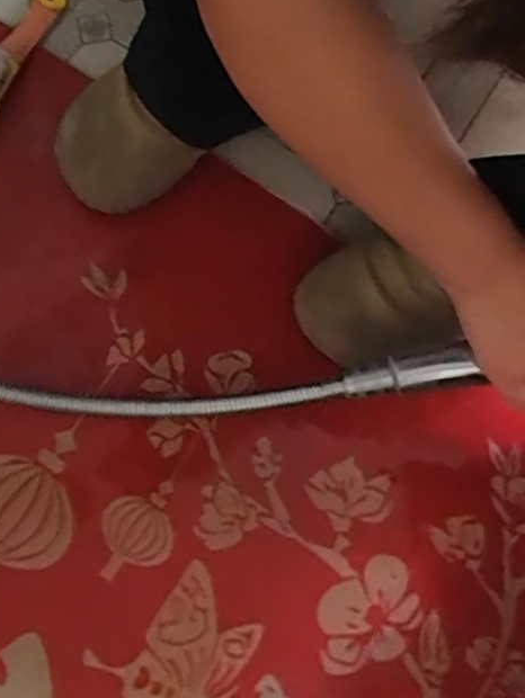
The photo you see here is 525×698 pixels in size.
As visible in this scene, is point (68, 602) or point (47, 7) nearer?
point (68, 602)

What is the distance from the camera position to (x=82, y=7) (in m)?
0.56

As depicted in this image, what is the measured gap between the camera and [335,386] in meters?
0.47

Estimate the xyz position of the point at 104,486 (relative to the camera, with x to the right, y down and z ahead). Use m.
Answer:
(-0.109, 0.092, 0.494)

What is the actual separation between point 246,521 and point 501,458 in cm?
18.2

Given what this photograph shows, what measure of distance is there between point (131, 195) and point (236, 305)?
0.11 meters

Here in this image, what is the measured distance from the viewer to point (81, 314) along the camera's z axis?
51.2 centimetres

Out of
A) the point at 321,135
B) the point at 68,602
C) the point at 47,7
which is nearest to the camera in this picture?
the point at 321,135

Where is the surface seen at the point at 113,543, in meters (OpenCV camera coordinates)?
(-0.100, 0.126, 0.489)

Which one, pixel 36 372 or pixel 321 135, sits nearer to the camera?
pixel 321 135

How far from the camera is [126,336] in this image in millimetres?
514

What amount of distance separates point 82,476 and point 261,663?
0.534ft

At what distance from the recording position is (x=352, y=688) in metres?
0.50

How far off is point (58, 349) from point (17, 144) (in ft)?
0.55

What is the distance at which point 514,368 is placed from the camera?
43.3 cm

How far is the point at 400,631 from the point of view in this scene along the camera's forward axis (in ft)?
1.66

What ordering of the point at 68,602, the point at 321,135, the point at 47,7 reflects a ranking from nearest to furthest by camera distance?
the point at 321,135 < the point at 68,602 < the point at 47,7

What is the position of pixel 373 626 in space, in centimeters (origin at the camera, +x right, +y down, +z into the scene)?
(6.8, 17.4, 50.4)

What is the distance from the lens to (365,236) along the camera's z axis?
50.4 centimetres

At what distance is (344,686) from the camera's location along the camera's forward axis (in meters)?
0.50

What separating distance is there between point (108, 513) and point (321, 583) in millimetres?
147

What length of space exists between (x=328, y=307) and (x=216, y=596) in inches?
7.93
